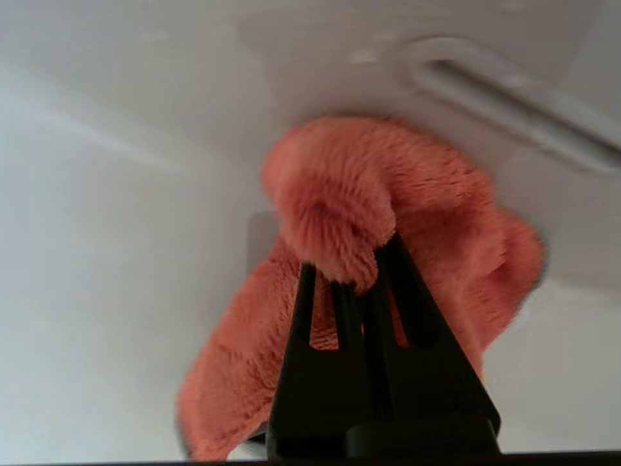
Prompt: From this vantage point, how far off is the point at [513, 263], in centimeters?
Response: 15.5 centimeters

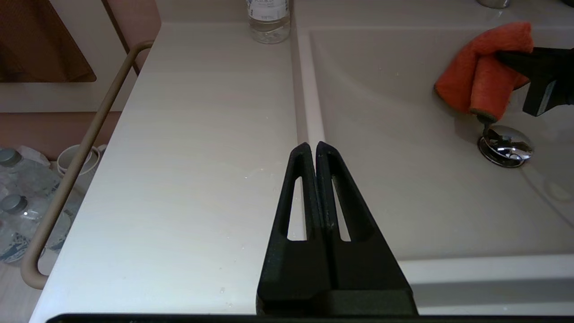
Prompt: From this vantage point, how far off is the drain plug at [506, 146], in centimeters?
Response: 39.3 centimeters

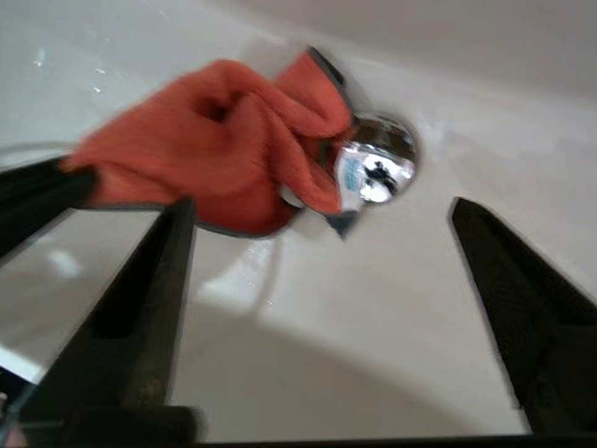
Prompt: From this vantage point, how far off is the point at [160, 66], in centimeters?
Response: 31.3 centimeters

